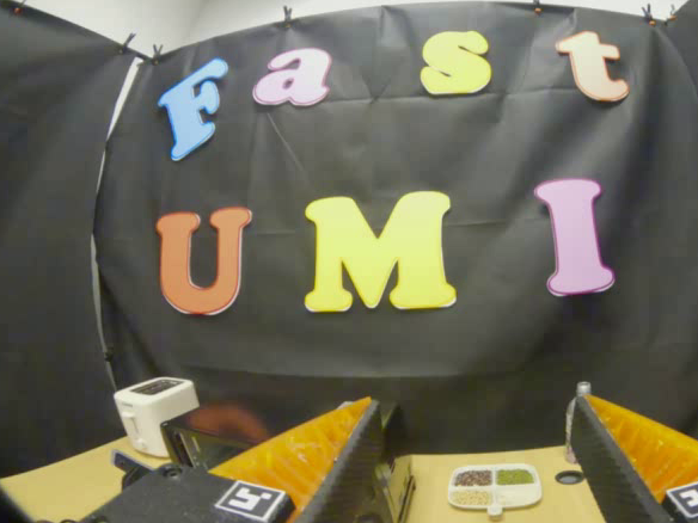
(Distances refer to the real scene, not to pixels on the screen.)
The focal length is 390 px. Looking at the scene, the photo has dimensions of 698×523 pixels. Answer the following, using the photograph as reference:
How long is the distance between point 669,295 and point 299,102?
1158 millimetres

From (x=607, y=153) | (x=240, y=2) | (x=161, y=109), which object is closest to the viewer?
(x=607, y=153)

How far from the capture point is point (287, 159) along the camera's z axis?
3.226ft

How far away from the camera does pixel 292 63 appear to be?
1019mm

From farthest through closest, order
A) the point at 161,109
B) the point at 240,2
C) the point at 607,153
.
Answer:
the point at 240,2, the point at 161,109, the point at 607,153

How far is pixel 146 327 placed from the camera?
40.09 inches

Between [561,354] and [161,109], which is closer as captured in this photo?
[561,354]

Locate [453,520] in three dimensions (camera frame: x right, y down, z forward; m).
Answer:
(0.124, 0.470, 0.470)

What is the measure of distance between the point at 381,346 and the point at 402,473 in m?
0.383

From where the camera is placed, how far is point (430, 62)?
92.3 centimetres

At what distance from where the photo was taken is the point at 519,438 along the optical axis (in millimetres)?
798

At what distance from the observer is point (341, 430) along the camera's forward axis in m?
0.128

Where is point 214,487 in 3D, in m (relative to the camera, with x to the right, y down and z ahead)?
(-0.040, 0.063, 0.078)

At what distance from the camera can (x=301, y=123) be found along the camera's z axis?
981 mm

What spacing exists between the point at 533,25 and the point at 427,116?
0.503 meters

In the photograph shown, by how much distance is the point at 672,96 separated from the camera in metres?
0.714

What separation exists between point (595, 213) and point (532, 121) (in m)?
0.315

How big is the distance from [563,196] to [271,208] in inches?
28.85

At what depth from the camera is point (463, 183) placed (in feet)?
2.915

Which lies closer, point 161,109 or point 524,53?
point 524,53

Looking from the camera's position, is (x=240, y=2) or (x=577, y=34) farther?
(x=240, y=2)

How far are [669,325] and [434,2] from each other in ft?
4.209

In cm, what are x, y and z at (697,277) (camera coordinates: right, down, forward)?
(85.7, 5.4, 67.4)
